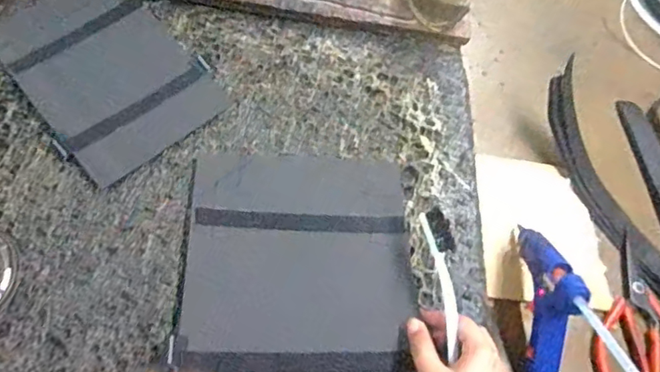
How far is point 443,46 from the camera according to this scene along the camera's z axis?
2.208 ft

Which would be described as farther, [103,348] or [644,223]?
[644,223]

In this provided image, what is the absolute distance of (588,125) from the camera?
69.5 cm

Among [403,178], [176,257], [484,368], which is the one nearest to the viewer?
[484,368]

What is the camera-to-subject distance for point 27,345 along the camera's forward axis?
16.99 inches

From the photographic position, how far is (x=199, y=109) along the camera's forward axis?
1.827 ft

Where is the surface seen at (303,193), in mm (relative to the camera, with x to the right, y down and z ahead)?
(-28, 6, 533)

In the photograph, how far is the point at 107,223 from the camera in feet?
1.603

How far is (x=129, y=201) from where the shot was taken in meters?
0.501

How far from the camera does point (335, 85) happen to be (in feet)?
1.993

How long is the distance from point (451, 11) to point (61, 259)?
51.7cm

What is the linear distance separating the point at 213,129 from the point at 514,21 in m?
0.461

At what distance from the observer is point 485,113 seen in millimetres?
657

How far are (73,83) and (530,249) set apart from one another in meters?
0.497

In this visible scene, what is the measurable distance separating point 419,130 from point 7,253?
43.2cm

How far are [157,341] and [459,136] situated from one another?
38.4 centimetres

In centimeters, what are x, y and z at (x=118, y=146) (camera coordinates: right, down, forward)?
(-21.6, -4.1, 52.1)

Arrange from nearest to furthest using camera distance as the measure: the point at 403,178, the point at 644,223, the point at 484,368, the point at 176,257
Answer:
the point at 484,368
the point at 176,257
the point at 403,178
the point at 644,223

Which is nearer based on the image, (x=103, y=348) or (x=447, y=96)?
(x=103, y=348)

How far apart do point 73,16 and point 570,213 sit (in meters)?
0.609

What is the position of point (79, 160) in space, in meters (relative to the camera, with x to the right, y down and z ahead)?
(-0.250, -0.025, 0.507)

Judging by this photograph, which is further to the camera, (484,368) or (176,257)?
(176,257)

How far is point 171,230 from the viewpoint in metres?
0.494
